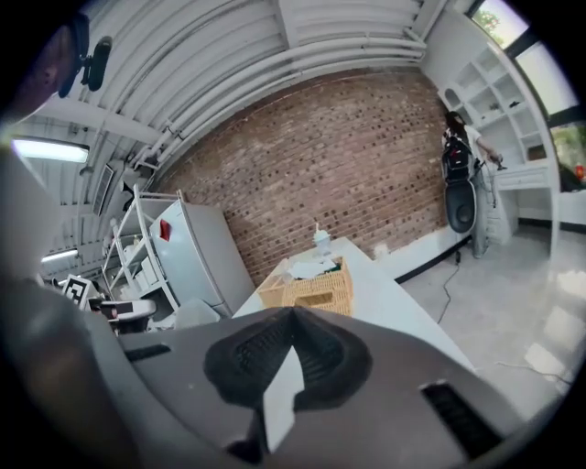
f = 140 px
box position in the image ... (x=313, y=284)
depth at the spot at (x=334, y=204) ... 1.28 meters
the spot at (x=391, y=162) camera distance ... 1.14 meters
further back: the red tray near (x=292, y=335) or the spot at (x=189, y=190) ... Not in frame
